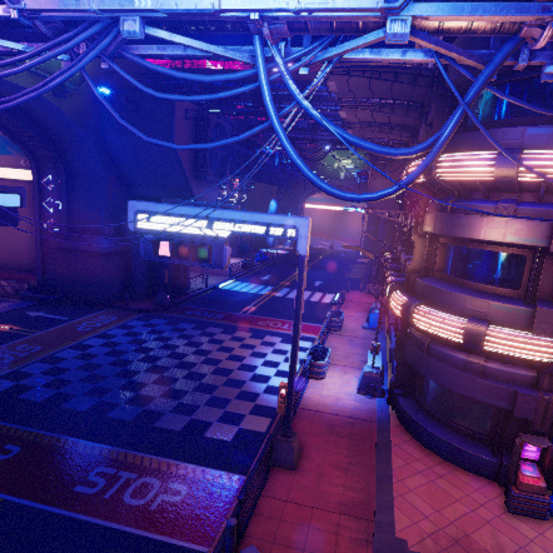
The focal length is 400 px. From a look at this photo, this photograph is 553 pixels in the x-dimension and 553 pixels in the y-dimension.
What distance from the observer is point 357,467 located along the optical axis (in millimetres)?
11749

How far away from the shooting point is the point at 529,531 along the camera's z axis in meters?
9.61

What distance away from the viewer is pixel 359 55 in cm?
878

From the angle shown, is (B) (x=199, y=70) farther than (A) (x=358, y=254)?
No

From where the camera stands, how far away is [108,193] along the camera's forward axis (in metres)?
27.1

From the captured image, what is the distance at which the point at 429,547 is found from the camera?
8.96 metres

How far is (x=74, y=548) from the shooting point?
28.6ft

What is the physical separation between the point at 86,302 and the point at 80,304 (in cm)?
41

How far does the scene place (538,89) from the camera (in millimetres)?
10690

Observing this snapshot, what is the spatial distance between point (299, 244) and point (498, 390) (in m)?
7.15

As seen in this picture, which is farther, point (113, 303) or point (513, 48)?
point (113, 303)

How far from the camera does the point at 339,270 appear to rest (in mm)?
51962

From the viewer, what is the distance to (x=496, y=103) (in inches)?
458

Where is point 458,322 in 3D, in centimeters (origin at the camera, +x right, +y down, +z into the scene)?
(536, 136, 1145)

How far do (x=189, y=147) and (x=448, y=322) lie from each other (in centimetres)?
866

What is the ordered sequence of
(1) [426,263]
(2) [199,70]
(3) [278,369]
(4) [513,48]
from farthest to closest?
1. (2) [199,70]
2. (3) [278,369]
3. (1) [426,263]
4. (4) [513,48]

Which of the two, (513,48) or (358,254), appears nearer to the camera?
(513,48)

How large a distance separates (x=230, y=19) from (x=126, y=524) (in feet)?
36.4

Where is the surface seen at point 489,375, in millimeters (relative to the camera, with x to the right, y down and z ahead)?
(6451, 3016, 11667)

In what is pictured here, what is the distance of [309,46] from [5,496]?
12892 millimetres

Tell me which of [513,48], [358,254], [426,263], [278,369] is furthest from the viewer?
[358,254]

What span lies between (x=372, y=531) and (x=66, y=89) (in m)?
24.2

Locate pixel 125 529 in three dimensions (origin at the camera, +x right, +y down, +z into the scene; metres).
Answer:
(-3.50, 5.93, 9.27)
